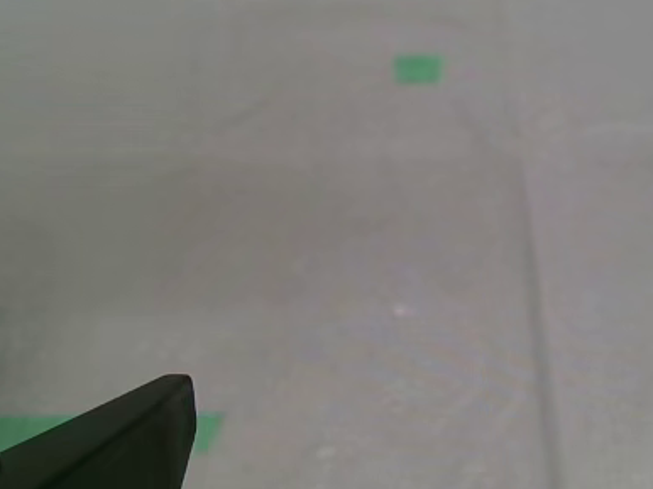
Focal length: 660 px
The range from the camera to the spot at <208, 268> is 13.9 inches.
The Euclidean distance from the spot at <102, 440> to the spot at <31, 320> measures 11.6 inches.
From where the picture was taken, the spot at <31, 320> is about 13.6 inches away.
